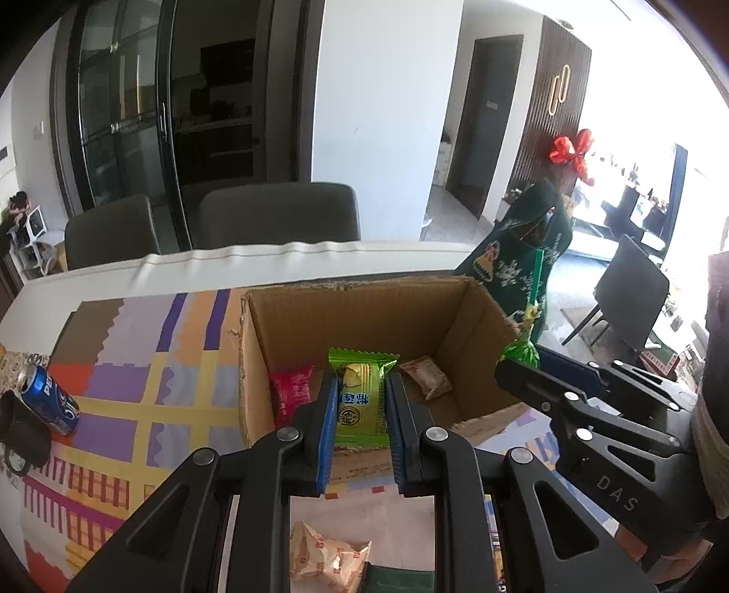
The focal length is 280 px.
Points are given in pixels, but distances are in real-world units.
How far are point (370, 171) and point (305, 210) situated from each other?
775 millimetres

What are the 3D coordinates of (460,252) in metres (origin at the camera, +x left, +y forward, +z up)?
(-0.236, 0.629, 0.138)

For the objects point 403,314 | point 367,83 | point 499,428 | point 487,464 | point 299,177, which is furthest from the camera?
point 299,177

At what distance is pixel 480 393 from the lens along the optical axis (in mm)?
281

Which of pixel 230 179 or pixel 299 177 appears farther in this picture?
pixel 230 179

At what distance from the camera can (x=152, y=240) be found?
575 mm

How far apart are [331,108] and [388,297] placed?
42.88 inches

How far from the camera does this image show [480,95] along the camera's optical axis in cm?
233.4

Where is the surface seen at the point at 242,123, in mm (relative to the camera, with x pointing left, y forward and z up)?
(1274, 2313, 1996)

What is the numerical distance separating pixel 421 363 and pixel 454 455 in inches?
10.45

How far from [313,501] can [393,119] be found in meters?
1.318

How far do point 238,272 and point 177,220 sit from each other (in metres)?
1.141

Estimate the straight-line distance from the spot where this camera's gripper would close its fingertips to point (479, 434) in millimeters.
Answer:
140

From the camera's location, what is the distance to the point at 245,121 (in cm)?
230.0

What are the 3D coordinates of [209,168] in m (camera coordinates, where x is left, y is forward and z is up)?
(1.726, 2.548, 1.613)

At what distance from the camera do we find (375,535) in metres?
0.213

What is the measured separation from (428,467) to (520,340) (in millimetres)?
95

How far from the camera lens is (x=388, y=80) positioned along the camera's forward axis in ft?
2.912

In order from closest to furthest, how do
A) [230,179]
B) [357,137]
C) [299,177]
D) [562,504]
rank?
1. [562,504]
2. [357,137]
3. [299,177]
4. [230,179]

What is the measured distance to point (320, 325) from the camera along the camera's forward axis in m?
0.273

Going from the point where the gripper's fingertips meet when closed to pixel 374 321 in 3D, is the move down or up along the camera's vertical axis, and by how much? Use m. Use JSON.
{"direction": "up", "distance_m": 0.023}

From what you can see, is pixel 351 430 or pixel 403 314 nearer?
pixel 351 430

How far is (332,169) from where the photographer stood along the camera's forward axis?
115.6cm

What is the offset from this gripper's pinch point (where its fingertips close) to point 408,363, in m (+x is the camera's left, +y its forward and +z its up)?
(-0.059, 0.206, -0.031)

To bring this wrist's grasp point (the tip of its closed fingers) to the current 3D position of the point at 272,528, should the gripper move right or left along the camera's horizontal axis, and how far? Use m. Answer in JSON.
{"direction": "left", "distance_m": 0.019}

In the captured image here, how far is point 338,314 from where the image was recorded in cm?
26.8

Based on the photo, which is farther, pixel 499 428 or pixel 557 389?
pixel 499 428
